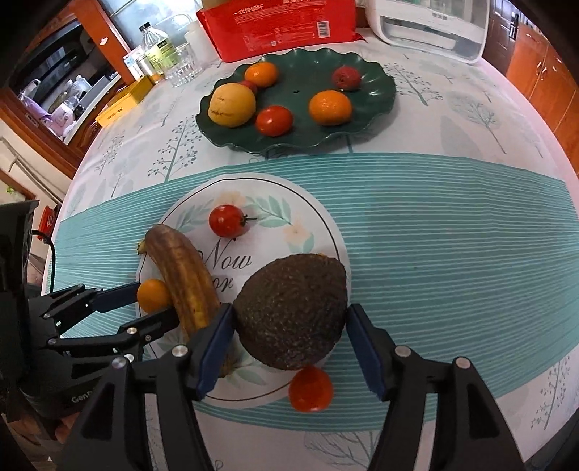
If you measured straight from point (235, 133) to point (351, 331) with a ruler, what would you get in cm? Digits only. -> 21.5
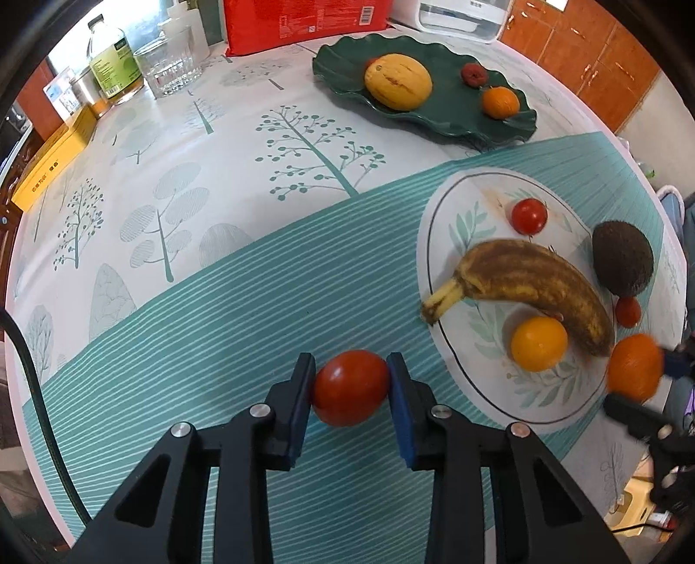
If you measured straight from point (197, 342) to point (411, 445) with a ruler, what would you get in cm? Digits only. -> 11.9
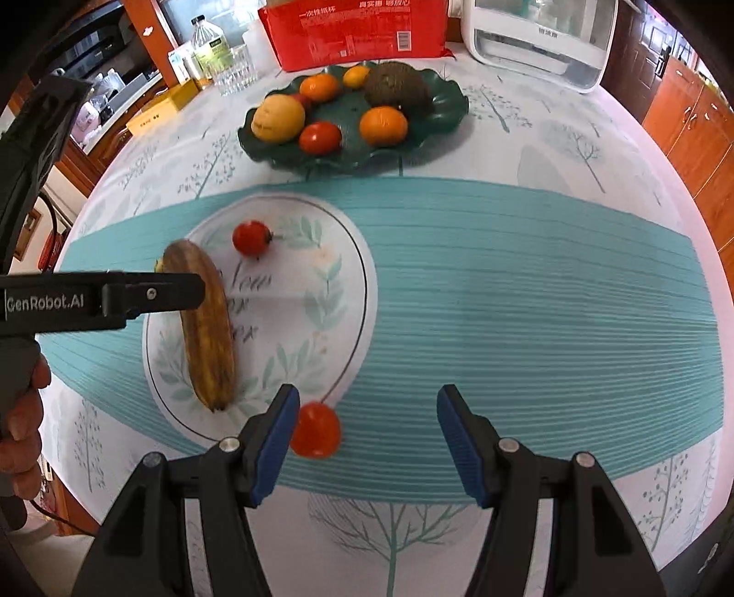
If you measured straight from point (301, 202) to point (412, 487) with a ruler, what would you get in cm? Digits only. -> 21.5
